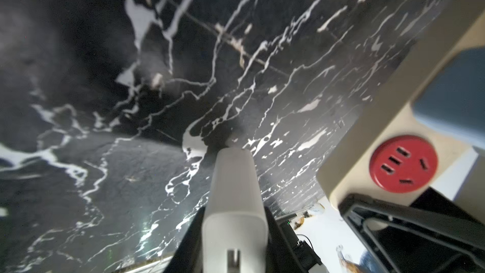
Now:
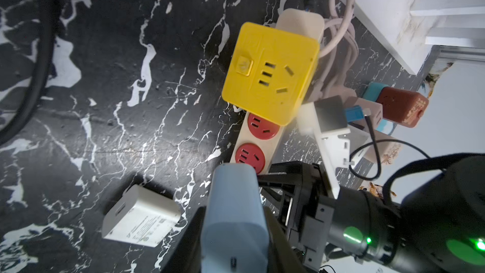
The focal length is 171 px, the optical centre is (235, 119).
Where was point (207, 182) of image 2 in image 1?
[280, 141]
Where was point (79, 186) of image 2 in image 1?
[117, 85]
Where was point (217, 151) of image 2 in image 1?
[317, 100]
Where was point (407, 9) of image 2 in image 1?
out of view
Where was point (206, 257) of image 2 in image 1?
moved
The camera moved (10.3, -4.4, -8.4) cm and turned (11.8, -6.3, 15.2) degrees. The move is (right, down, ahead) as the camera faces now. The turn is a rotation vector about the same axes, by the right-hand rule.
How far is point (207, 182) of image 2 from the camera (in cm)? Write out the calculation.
In image 1: (280, 141)
Lens distortion: small
With the camera's turn undone = (280, 141) rotated by (-11.8, 6.3, -15.2) degrees = (313, 163)
Disparity in x = 313 - 207 = 106 px
Pixels from centre = 313 - 235 = 78 px
Depth = (focal length * move right - pixels from centre * move ahead) / disparity = (171 * 10.3 - 78 * (-8.4)) / 106 = (1761.3 - (-655.2)) / 106 = 2416.5 / 106 = 22.8 cm
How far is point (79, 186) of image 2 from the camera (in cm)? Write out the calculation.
In image 1: (117, 85)
Lens distortion: small
With the camera's turn undone = (117, 85) rotated by (-11.8, 6.3, -15.2) degrees = (143, 149)
Disparity in x = 143 - 79 = 64 px
Pixels from centre = 143 - 235 = -92 px
Depth = (focal length * move right - pixels from centre * move ahead) / disparity = (171 * 10.3 - (-92) * (-8.4)) / 64 = (1761.3 - 772.8) / 64 = 988.5 / 64 = 15.4 cm
